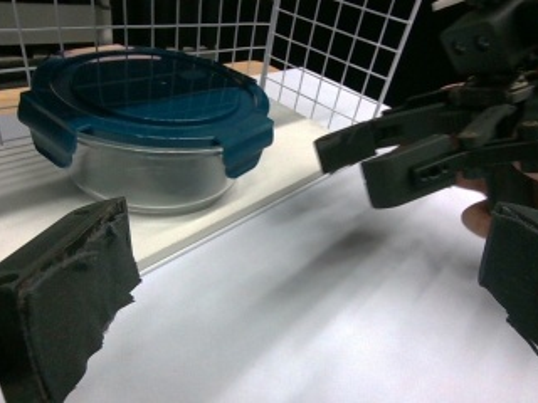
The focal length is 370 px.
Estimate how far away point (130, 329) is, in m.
0.191
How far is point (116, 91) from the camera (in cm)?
24.9
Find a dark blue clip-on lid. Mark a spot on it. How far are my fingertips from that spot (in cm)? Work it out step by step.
Where the fingertips would meet: pixel (303, 225), depth ≈ 11.4 cm
Dark blue clip-on lid: pixel (157, 98), depth ≈ 25.2 cm
Forward = object depth - fingertip depth = 25.2 - 11.4 = 13.8 cm
Right of the fingertips ≈ -9.0 cm
Down from the fingertips ≈ -7.9 cm
Distance = sqrt(forward^2 + right^2 + down^2) = sqrt(13.8^2 + (-9.0)^2 + (-7.9)^2) = 18.3 cm
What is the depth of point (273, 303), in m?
0.223
